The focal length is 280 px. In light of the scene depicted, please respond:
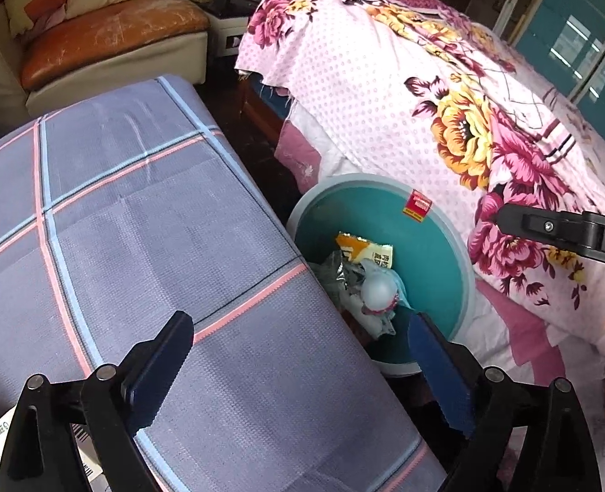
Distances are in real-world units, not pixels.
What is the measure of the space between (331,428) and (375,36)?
1.507 feet

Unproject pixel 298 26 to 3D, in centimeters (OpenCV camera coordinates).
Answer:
(-0.6, -36.6, 36.8)

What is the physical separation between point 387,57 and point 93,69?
79.0 cm

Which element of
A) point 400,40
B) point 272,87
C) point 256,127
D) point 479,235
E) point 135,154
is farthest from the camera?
point 256,127

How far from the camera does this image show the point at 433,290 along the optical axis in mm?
361

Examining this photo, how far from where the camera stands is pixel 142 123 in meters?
0.230

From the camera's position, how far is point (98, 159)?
0.198 metres

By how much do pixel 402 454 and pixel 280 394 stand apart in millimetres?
97

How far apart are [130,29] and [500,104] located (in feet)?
3.111

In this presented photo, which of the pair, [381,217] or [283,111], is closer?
[381,217]

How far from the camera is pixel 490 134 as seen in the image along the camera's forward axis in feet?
0.866

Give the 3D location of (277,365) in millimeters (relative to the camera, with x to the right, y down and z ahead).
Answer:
(-15, 72, 161)

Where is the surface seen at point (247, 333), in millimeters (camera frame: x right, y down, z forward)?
(-34, 54, 166)

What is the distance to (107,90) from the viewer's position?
0.610 m

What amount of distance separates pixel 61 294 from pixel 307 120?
1.515 ft

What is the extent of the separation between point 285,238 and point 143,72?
853 mm

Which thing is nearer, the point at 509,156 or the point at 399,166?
the point at 509,156

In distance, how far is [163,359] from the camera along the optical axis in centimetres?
8.2

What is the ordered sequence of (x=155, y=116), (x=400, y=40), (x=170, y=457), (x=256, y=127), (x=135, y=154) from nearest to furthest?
(x=170, y=457), (x=135, y=154), (x=155, y=116), (x=400, y=40), (x=256, y=127)

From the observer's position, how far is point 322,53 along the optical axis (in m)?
0.367

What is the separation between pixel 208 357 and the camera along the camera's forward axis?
0.501 ft

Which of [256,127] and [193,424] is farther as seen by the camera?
[256,127]

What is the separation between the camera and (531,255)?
256 mm
